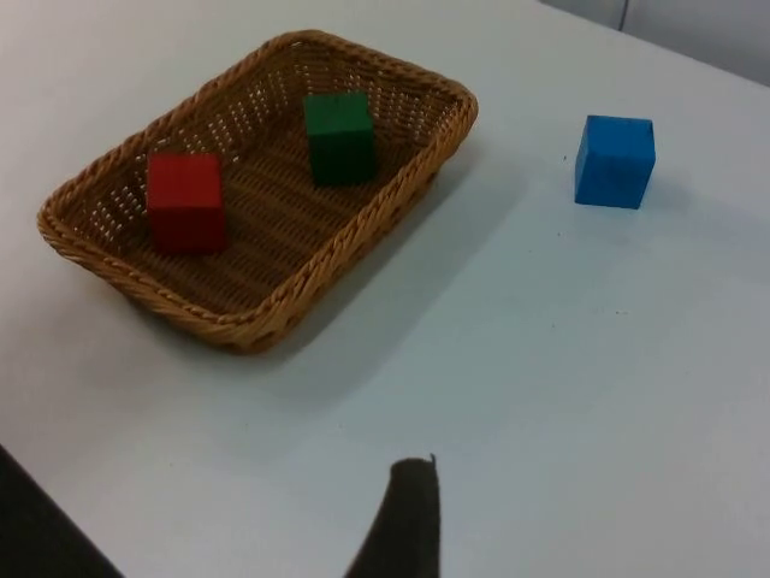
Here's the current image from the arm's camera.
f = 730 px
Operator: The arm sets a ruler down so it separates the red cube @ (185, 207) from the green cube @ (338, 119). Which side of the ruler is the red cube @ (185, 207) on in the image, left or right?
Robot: left
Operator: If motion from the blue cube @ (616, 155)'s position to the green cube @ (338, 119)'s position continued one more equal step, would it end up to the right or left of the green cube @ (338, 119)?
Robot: left
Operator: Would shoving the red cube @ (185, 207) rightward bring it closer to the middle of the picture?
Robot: yes
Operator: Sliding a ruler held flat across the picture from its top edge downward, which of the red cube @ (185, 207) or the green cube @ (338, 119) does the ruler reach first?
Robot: the green cube
